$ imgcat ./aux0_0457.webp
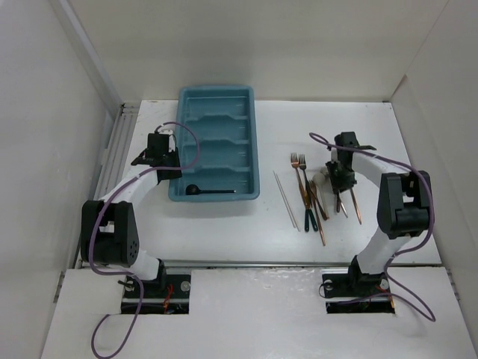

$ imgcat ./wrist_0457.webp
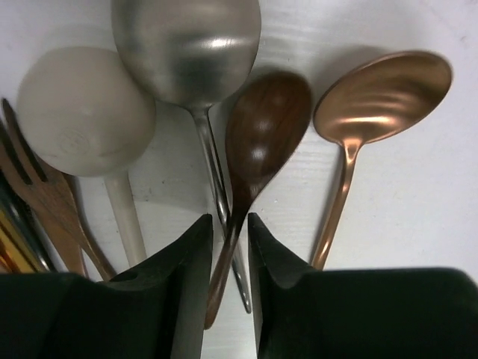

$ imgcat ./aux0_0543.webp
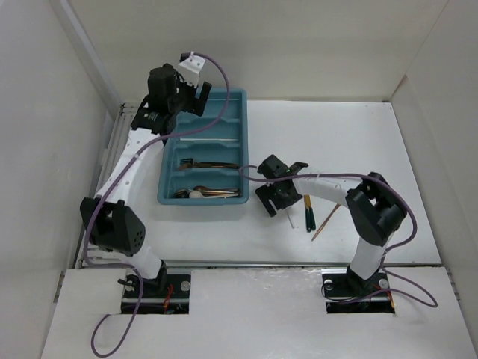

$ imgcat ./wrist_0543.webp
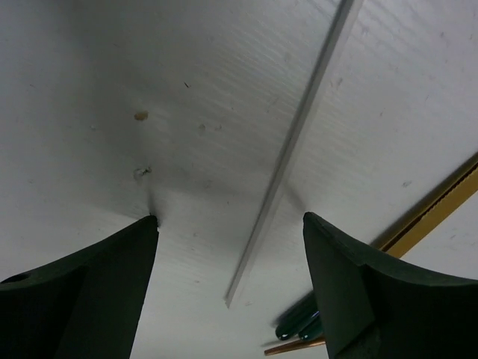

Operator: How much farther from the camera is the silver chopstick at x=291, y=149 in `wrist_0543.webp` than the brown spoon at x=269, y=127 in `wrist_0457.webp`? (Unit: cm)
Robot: 2.2 cm
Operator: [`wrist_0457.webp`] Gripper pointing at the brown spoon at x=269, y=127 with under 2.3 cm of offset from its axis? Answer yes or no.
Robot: no
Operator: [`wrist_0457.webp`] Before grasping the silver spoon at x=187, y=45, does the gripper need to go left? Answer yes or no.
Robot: yes
